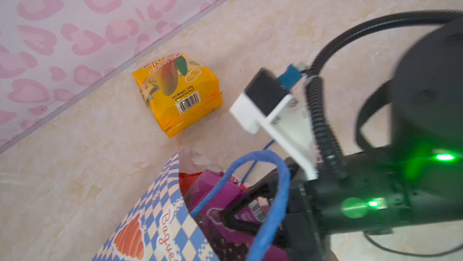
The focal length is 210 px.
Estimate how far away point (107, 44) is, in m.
0.477
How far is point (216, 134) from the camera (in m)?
0.430
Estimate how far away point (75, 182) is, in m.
0.466
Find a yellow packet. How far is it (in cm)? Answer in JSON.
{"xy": [179, 86], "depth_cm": 37.9}
